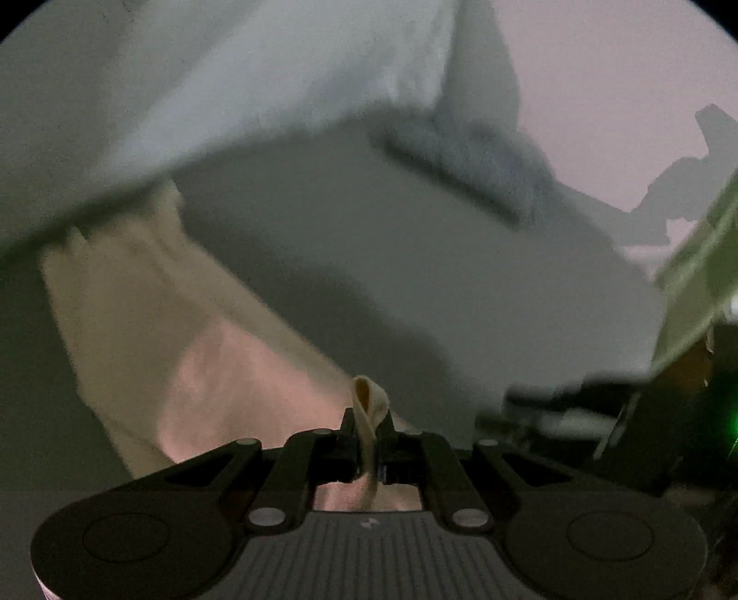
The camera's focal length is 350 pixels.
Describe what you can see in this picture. Your black gripper is pinching a fold of pinkish-beige cloth above a dark grey surface, with a pale cloth across the top left and a blurry dark object at the right.
How far does the camera sit from the spot near 258,93? Around 0.391 m
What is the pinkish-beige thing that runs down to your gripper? It is a piece of cloth, with a fold of it between your gripper's fingers.
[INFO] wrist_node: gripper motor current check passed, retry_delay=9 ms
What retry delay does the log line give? 9 ms
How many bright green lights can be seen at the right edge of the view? There is one bright green light.
